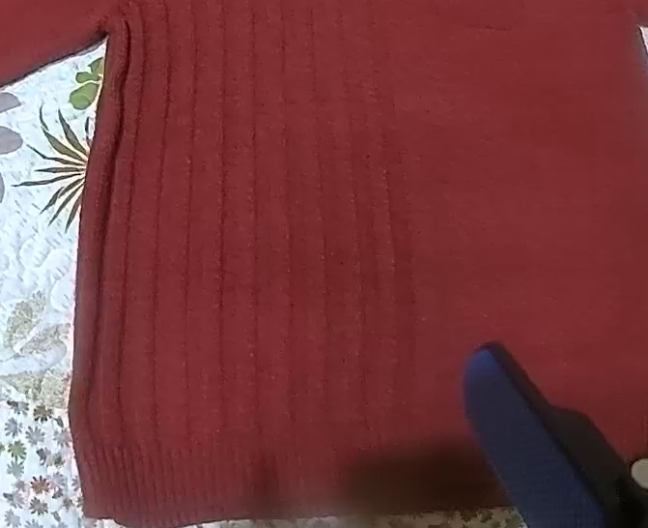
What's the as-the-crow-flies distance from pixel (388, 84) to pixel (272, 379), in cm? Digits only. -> 23.4
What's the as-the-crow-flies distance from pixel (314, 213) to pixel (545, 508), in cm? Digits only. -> 33.3
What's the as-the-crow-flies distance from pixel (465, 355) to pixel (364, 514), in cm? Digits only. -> 12.6
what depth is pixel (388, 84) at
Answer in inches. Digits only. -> 17.4
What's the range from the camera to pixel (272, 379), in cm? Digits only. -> 38.6
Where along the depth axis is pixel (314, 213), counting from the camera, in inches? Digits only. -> 16.2
